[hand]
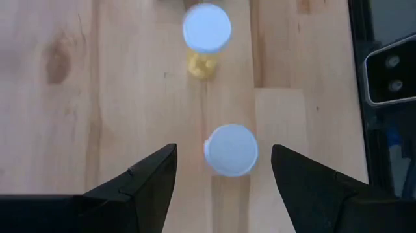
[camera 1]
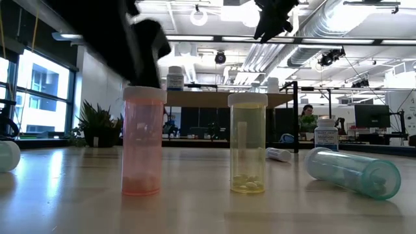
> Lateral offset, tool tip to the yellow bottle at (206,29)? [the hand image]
For the yellow bottle at (206,29): 0.5 inches to the left.
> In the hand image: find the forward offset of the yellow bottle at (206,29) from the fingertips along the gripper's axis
Around 1.0 inches forward.
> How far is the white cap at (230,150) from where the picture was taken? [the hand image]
4.1 inches, roughly.
